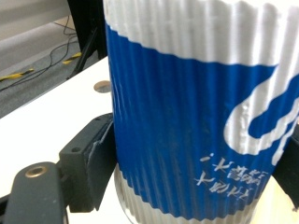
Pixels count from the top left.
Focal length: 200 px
- Does the camera see pixel x=76, y=205 from a shorter distance than pixel x=35, y=78? Answer yes or no.
= Yes
- Tell me the distance from the camera to the cup at x=204, y=116. Answer in inches. No need to be exact. Just the number.
= 2
- What's the straight distance from pixel x=114, y=198 over to the cup at x=204, y=116? Answer in inches. No need to be exact. Just the number.
= 12
- Camera-to-pixel x=14, y=33 range? Answer in inches. No need to be exact. Just the number.
= 59
- Could you work out the distance between pixel x=76, y=205 and pixel x=14, y=33? Answer in inches. No need to be exact. Just the number.
= 70
- Work out how far pixel x=114, y=198 is from the camera's viewpoint. Answer in inches. No need to be exact. Just the number.
= 12
- Pixel x=155, y=142 is less than 1.7 inches from camera, true? Answer yes or no.
= No
- Estimate the true distance between pixel x=35, y=78 and pixel x=3, y=207. Answer in inches. No need to be exact. Just the number.
= 66
